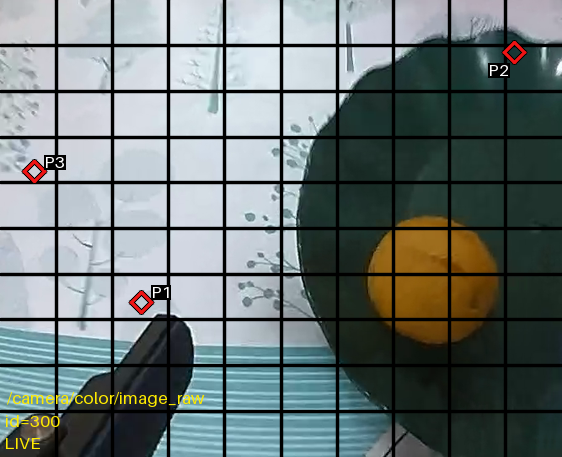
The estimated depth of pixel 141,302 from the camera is 251 mm.
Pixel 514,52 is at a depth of 264 mm.
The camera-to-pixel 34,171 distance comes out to 290 mm.
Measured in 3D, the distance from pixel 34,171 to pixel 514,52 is 294 mm.
